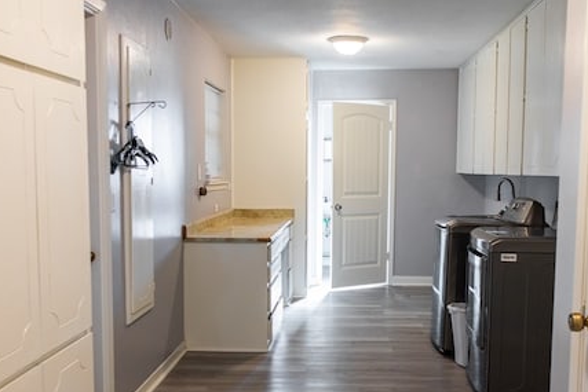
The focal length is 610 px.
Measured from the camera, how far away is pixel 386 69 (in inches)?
266

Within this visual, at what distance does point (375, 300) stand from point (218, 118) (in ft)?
7.85

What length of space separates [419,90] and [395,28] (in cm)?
217

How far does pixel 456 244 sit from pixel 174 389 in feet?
6.93

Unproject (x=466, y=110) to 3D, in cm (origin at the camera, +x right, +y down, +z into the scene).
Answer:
(171, -84, 606)

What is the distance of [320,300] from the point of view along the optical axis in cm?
619

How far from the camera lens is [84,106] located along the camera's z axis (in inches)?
73.1

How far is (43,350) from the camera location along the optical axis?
158 cm

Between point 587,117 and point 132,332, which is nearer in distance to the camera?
point 587,117

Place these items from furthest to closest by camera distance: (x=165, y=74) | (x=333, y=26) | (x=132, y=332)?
(x=333, y=26)
(x=165, y=74)
(x=132, y=332)

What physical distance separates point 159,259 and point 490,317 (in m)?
2.01

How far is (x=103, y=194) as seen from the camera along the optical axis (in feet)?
9.59

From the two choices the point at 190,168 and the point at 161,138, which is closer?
the point at 161,138

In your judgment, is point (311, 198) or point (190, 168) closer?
point (190, 168)

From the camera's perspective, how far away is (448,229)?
13.9 feet

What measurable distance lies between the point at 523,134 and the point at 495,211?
1.96 m

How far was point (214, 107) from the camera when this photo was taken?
5.54 m

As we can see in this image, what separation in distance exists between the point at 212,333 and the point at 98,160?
1987 millimetres

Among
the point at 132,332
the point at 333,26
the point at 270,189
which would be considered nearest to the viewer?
the point at 132,332

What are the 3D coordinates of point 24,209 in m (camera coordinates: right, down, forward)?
(-0.65, 0.03, 1.49)

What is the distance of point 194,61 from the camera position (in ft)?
15.3

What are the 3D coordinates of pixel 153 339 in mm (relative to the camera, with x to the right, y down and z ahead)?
(-855, 874, 3706)

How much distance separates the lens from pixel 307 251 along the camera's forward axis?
644cm
